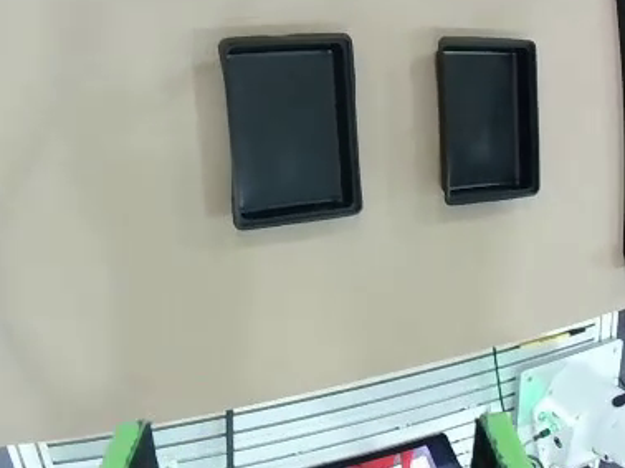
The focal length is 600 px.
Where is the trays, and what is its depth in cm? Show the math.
Position in the image: (290, 128)
Edges: (284, 34), (300, 222)
Apparent span = √((300 − 284)² + (222 − 34)²) = 189 px
Physical span ≈ 19.3 cm
Distance = focal length × physical span ÷ apparent span = 600 × 19.3 ÷ 189 = 61.3 cm
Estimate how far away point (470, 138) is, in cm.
68.9
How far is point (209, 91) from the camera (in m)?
0.583
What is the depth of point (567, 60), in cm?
71.2
